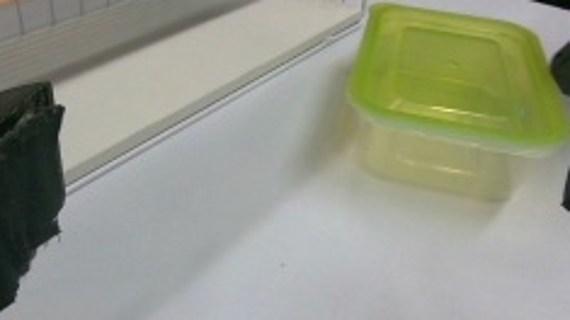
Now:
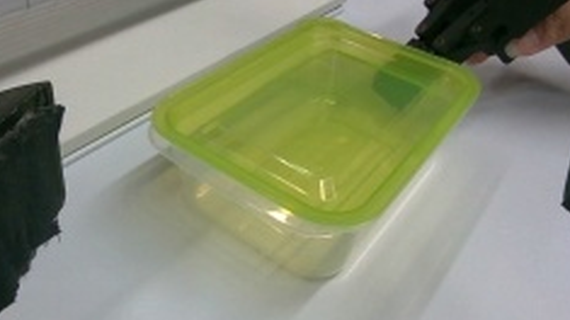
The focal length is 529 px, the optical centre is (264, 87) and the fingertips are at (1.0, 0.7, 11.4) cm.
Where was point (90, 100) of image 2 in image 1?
[117, 115]
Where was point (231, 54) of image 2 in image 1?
[252, 70]
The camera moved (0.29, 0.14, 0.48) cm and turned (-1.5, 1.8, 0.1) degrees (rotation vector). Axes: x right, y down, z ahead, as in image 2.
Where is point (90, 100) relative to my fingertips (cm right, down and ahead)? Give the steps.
Match in image 1: (117, 115)
Lens distortion: small
With the camera's turn undone = (117, 115) rotated by (1.5, -1.8, -0.1) degrees = (99, 102)
Disparity in x = 99 - 90 = 9 px, too small to triangulate
Depth by eye ≈ 30.1 cm
Right of the camera = (x - centre x) × depth / focal length = (90 - 264) × 30.1 / 529 = -9.9 cm
Down from the camera = (y - centre y) × depth / focal length = (100 - 87) × 30.1 / 529 = 0.7 cm
From the fingertips = (right, down, depth) - fingertips = (-9.9, 0.7, 30.1) - (1.0, 0.7, 11.4) = (-10.9, 0.0, 18.7) cm
Between the fingers? no
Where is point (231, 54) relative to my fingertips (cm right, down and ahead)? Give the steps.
Match in image 1: (252, 70)
Lens distortion: small
With the camera's turn undone = (252, 70) rotated by (1.5, -1.8, -0.1) degrees = (235, 56)
Disparity in x = 235 - 231 = 4 px, too small to triangulate
Depth by eye ≈ 35.7 cm
Right of the camera = (x - centre x) × depth / focal length = (231 - 264) × 35.7 / 529 = -2.2 cm
Down from the camera = (y - centre y) × depth / focal length = (54 - 87) × 35.7 / 529 = -2.2 cm
From the fingertips = (right, down, depth) - fingertips = (-2.2, -2.2, 35.7) - (1.0, 0.7, 11.4) = (-3.2, -2.9, 24.3) cm
Between the fingers? no
